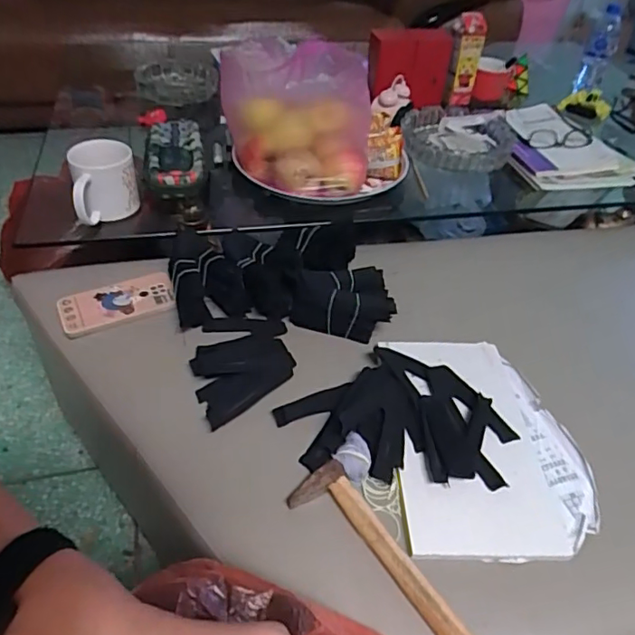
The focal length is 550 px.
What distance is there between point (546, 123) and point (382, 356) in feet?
2.56

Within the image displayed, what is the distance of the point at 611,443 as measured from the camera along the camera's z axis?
36.31 inches

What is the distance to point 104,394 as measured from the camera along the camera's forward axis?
67.0 cm

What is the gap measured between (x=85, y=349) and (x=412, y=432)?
432 mm

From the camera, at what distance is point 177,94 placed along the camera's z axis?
1.12 m

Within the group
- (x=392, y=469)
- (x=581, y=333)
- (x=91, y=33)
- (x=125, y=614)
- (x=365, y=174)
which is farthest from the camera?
(x=91, y=33)

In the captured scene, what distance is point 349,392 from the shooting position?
0.68 metres

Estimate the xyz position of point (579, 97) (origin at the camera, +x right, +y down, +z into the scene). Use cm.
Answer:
(59.6, -50.1, 125.0)

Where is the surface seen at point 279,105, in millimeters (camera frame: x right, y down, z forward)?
(-63, -356, 923)

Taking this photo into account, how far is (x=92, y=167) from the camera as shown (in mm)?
778

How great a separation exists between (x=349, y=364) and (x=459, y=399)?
146mm

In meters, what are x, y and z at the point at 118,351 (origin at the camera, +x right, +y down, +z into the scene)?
(-0.262, 0.045, 0.721)

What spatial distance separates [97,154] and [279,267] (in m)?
0.32

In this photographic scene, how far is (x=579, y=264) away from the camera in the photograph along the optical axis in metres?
1.02

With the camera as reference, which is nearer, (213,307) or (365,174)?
(213,307)

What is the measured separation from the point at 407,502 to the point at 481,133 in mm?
782

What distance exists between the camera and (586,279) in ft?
3.33

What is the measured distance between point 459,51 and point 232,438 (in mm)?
966

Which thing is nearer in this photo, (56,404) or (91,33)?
(56,404)

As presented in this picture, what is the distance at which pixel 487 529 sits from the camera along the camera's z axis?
1.851ft

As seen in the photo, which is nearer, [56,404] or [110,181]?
[110,181]

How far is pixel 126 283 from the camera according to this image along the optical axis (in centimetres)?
79.5

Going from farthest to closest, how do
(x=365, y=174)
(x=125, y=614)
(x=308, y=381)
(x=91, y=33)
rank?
1. (x=91, y=33)
2. (x=365, y=174)
3. (x=308, y=381)
4. (x=125, y=614)
